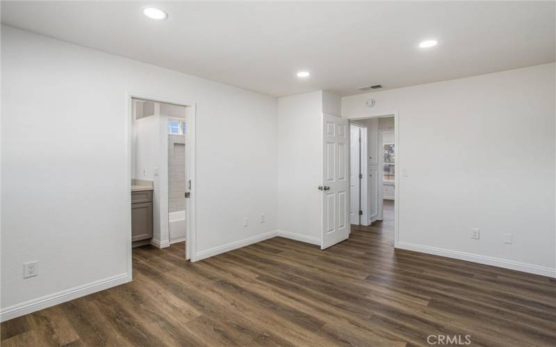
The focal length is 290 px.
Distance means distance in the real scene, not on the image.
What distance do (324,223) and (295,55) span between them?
246 cm

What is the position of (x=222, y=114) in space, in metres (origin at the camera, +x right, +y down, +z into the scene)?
(-0.82, -0.87, 4.17)

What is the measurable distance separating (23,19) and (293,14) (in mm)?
2168

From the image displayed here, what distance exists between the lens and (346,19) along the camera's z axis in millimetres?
2291

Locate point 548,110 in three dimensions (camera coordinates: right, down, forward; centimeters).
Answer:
(314, -73, 333)

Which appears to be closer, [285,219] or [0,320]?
[0,320]

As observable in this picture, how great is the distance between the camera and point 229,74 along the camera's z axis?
373 cm

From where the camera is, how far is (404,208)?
4348 mm

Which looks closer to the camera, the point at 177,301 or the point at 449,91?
the point at 177,301

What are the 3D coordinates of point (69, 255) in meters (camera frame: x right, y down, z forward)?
(-2.01, 0.78, 2.75)

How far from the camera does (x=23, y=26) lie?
2424mm

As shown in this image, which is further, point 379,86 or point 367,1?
point 379,86

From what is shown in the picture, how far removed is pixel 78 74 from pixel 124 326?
2369 mm

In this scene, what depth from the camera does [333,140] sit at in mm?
4586

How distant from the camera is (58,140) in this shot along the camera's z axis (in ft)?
8.77

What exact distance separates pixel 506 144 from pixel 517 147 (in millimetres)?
114

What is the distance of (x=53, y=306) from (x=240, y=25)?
3040mm

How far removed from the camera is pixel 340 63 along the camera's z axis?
3.30m

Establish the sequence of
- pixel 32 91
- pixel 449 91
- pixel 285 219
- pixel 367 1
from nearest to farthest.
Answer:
pixel 367 1
pixel 32 91
pixel 449 91
pixel 285 219

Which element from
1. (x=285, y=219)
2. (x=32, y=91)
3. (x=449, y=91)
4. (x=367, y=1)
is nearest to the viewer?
(x=367, y=1)

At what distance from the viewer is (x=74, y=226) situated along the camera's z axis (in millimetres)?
2777

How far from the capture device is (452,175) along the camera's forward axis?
3.96 m

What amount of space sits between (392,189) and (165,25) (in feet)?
30.5
